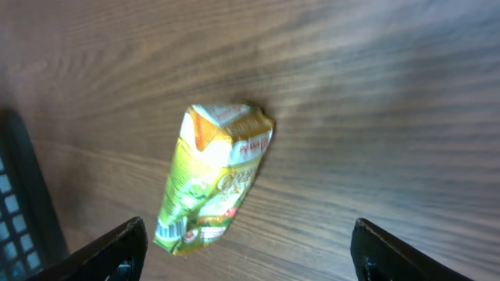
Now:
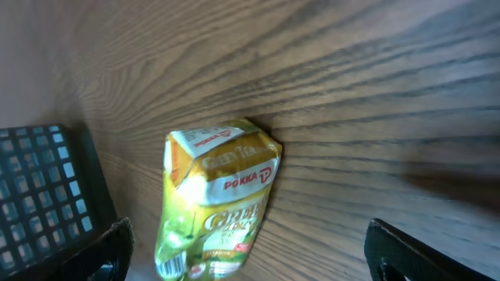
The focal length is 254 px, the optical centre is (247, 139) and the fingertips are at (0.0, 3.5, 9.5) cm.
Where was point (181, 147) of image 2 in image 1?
[204, 117]
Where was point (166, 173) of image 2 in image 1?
[181, 142]
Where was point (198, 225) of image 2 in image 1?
[212, 185]
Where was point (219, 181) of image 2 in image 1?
[237, 144]
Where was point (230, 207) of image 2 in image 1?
[239, 168]
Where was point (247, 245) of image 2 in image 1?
[235, 209]
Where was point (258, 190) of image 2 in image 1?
[258, 155]
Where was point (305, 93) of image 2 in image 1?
[297, 80]
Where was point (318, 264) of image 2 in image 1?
[298, 215]
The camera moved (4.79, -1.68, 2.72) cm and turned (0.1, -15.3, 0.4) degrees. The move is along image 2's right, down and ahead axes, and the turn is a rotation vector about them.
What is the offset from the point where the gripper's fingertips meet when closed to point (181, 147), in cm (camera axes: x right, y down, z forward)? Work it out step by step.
Same point in image 1: (204, 117)
Lens distortion: small
Without the rotation = (204, 117) rotated by (-0.1, 15.3, -0.4) degrees = (272, 118)
Disparity in x = 272 - 181 = 91 px
Pixels from centre = 272 - 247 = 25 px
Depth = (focal length × move right - pixels from centre × move ahead) / disparity = (254 × 4.79 - 25 × 2.72) / 91 = (1216.66 - 68) / 91 = 1148.66 / 91 = 12.6 cm
Right of the camera = (x - centre x) × depth / focal length = (181 - 247) × 12.6 / 254 = -3.3 cm
Down from the camera = (y - centre y) × depth / focal length = (147 - 139) × 12.6 / 254 = 0.4 cm
From the fingertips = (right, down, depth) - fingertips = (-3.3, 0.4, 12.6) - (0.0, 3.5, 9.5) = (-3.3, -3.1, 3.1) cm
Would the fingertips close on that exact spot? no
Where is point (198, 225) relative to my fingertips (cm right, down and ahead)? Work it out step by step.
Same point in image 1: (212, 185)
Lens distortion: small
Without the rotation = (212, 185) rotated by (-0.1, 15.3, -0.4) degrees = (281, 185)
Disparity in x = 281 - 198 = 83 px
Pixels from centre = 281 - 247 = 34 px
Depth = (focal length × move right - pixels from centre × move ahead) / disparity = (254 × 4.79 - 34 × 2.72) / 83 = (1216.66 - 92.48) / 83 = 1124.18 / 83 = 13.5 cm
Right of the camera = (x - centre x) × depth / focal length = (198 - 247) × 13.5 / 254 = -2.6 cm
Down from the camera = (y - centre y) × depth / focal length = (225 - 139) × 13.5 / 254 = 4.6 cm
From the fingertips = (right, down, depth) - fingertips = (-2.6, 4.6, 13.5) - (0.0, 3.5, 9.5) = (-2.6, 1.1, 4.0) cm
Would the fingertips close on that exact spot? no
